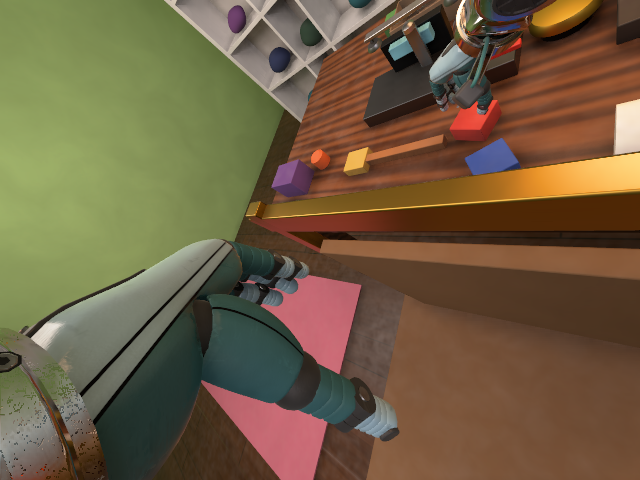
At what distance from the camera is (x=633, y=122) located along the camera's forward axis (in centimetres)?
23.6

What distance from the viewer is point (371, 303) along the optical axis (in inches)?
50.88

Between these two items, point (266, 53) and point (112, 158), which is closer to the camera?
point (112, 158)

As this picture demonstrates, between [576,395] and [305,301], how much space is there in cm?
130.5

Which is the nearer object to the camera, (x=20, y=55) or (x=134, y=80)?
(x=20, y=55)

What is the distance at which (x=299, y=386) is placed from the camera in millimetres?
84

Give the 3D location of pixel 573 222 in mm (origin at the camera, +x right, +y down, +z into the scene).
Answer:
(131, -9, 134)

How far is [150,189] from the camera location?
84.90 inches

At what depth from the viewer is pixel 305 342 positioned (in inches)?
58.12

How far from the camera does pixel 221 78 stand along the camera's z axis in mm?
2534

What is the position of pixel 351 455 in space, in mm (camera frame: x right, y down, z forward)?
(132, 902, 1091)

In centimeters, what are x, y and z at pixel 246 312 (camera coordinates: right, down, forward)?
(-2.2, 2.2, 7.8)

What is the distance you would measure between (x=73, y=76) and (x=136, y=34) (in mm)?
605

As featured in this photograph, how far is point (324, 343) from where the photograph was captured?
4.534 ft

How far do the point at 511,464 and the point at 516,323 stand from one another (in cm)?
21.7

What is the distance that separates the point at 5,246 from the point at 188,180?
1.211 m

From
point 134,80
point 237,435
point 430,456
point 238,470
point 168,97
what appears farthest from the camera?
point 168,97

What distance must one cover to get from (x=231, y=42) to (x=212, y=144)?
33.83 inches

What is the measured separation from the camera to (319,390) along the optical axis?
0.088 meters

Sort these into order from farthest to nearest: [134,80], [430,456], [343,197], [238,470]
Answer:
1. [134,80]
2. [238,470]
3. [430,456]
4. [343,197]

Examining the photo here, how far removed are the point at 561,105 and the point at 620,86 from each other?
52mm

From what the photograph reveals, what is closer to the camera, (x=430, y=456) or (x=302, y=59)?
(x=430, y=456)

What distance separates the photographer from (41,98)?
5.672ft
